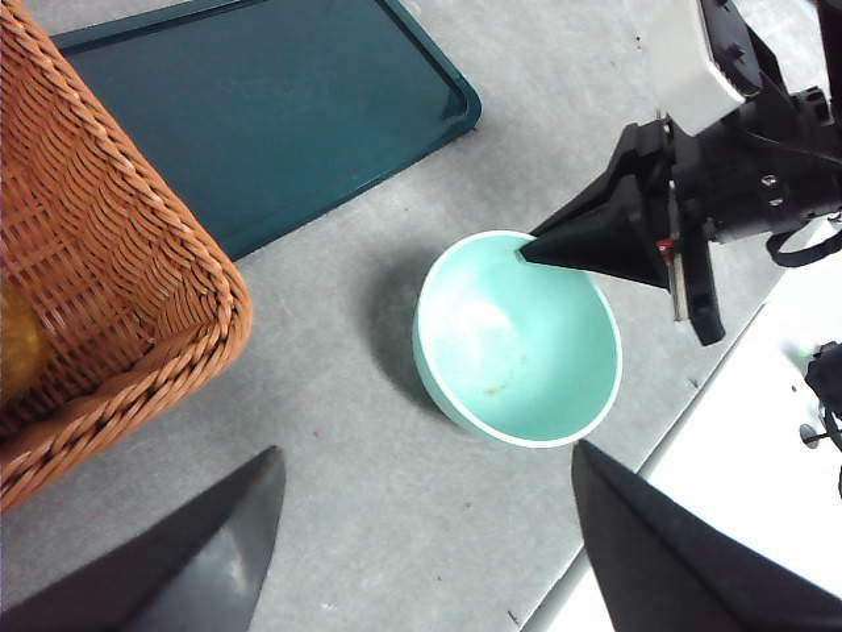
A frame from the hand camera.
Do you disagree or agree: the gripper isn't to the right of the yellowish fruit @ 24,349 in the wrist camera image.
(1) agree
(2) disagree
=> (2)
Pushed sideways the long way to the frame's border, which border does the yellowish fruit @ 24,349 hit, left or right?
(1) right
(2) left
=> (1)
